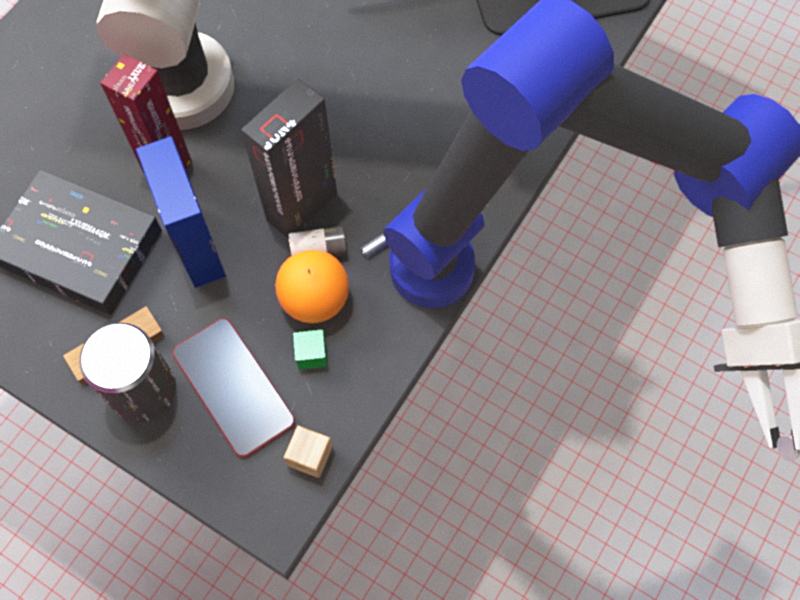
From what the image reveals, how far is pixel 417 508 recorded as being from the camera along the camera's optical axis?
180.8cm

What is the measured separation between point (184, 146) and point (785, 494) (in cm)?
126.4

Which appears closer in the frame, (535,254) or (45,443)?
(45,443)

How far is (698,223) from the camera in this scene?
2027 millimetres

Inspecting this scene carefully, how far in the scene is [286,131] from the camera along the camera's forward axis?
98.6 cm

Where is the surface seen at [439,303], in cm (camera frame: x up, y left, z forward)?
(-0.4, -4.4, 110.9)

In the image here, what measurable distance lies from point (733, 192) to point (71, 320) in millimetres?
718

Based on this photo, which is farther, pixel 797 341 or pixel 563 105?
pixel 797 341

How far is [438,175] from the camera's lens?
89.3cm

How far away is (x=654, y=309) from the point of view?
1955 millimetres

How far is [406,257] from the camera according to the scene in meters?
1.047

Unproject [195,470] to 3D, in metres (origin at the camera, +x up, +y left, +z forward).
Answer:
(-0.179, 0.215, 1.054)

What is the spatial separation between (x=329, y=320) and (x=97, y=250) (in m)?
0.269

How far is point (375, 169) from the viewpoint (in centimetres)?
119.4

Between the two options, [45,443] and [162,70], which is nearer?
[162,70]

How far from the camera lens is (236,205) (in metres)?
1.176

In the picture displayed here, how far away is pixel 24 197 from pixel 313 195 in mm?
330

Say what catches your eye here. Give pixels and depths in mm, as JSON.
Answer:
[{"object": "coin", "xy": [787, 448], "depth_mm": 826}, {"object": "phone", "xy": [233, 388], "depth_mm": 1080}]
